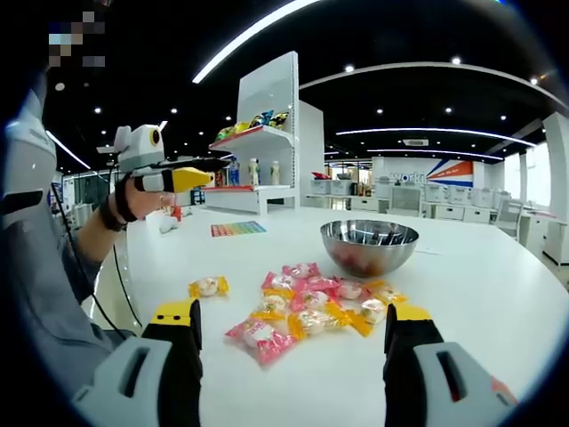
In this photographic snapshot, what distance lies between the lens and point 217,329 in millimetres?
197

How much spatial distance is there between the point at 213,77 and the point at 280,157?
2540 millimetres

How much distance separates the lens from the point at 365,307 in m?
0.215

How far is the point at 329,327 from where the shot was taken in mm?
194

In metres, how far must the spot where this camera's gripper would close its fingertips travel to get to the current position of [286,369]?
0.106

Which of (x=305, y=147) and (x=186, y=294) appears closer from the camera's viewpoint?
(x=186, y=294)

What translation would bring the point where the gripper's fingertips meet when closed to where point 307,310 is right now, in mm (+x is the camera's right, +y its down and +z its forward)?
(7, 71, 94)

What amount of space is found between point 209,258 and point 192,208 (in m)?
1.194

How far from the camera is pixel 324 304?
9.34 inches

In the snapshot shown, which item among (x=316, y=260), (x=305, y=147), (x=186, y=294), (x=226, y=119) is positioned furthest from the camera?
(x=226, y=119)

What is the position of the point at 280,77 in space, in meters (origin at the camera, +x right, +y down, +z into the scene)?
(-0.102, -1.126, 1.244)

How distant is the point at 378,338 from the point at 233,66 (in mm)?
3335

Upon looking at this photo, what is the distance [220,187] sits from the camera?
126.9 cm

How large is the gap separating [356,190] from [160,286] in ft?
8.870

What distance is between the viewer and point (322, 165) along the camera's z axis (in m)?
3.656

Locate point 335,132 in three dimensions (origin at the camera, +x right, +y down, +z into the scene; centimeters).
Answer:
(127.4, -245.7, 511.1)

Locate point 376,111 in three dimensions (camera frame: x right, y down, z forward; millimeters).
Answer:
(1886, -2321, 3466)

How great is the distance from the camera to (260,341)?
0.545 feet

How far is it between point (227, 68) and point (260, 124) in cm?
226.5

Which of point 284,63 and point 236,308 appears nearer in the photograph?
point 236,308

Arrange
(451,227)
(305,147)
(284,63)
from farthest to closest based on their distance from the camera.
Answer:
(305,147), (284,63), (451,227)

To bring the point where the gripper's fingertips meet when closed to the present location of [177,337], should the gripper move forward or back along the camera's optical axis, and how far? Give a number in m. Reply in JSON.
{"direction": "back", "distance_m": 0.075}

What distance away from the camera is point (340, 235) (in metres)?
0.401

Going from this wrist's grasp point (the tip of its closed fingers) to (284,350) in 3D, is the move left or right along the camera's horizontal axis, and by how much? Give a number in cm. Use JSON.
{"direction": "left", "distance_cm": 2.0}

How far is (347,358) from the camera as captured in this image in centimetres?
15.3

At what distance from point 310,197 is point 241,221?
223.7 centimetres

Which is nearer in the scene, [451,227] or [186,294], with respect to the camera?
[186,294]
